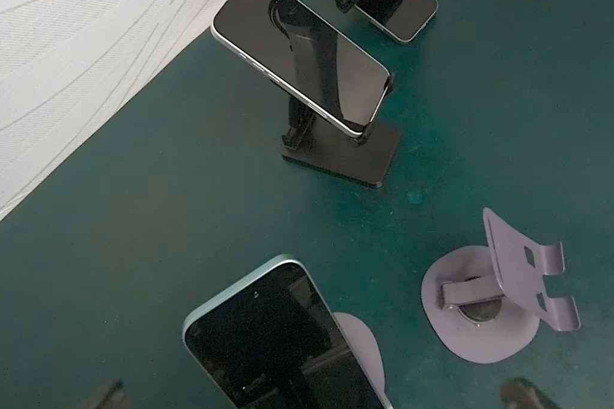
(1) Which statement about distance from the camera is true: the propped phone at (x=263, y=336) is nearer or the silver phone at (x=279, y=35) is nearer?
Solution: The propped phone is nearer.
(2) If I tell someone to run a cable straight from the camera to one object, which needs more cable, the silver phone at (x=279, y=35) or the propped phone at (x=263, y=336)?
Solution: The silver phone.
